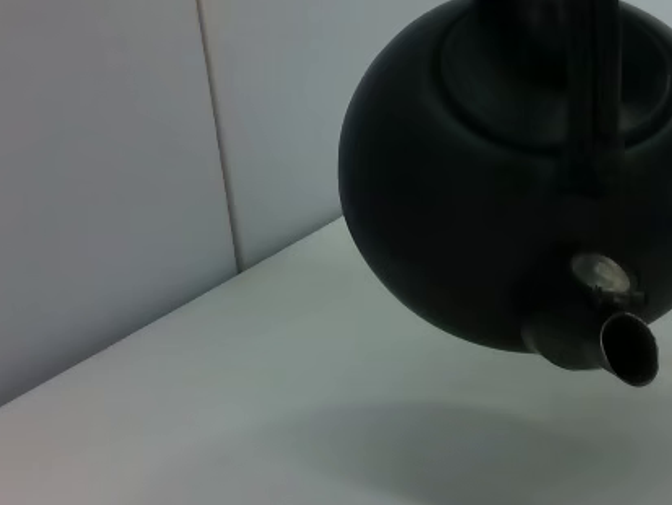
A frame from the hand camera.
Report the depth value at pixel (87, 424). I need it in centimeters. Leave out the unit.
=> 42.0
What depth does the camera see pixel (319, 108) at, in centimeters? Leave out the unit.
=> 60.3
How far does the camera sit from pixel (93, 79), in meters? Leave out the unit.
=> 0.467
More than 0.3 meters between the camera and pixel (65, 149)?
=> Yes.
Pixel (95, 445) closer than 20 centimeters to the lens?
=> No.
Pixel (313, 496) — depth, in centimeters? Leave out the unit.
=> 35.0
